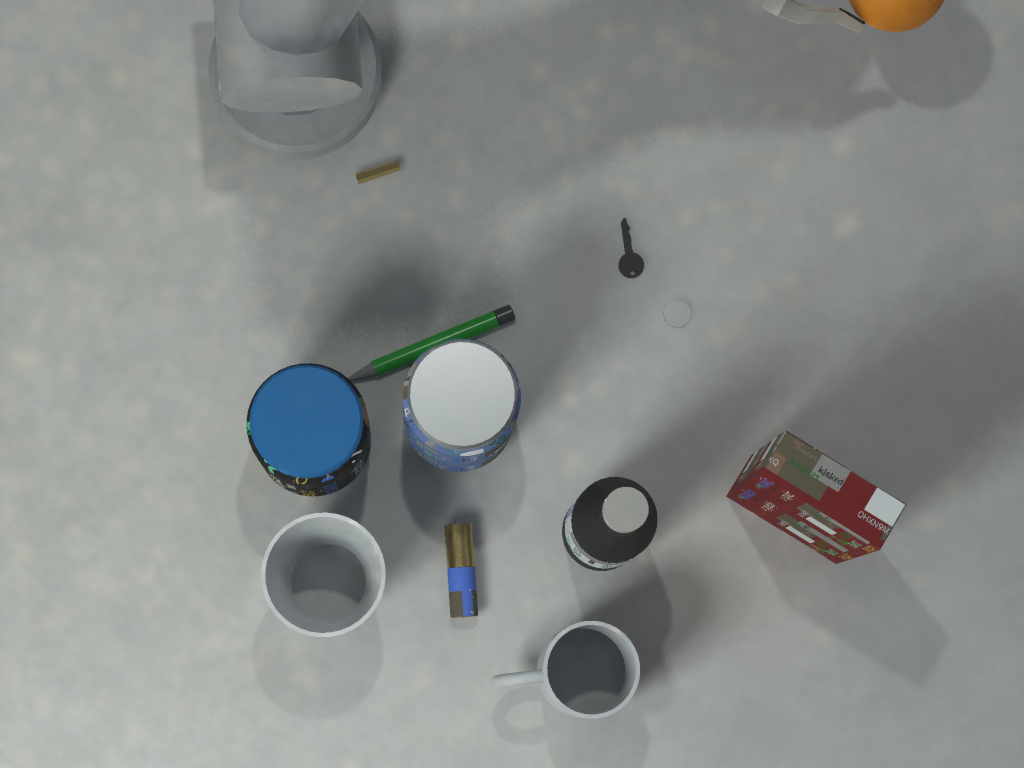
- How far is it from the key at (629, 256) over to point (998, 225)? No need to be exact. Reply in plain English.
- I'd say 0.3 metres.
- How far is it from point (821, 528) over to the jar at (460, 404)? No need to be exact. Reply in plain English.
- I'd say 0.3 metres.
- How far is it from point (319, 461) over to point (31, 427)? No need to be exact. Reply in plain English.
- I'd say 0.3 metres.
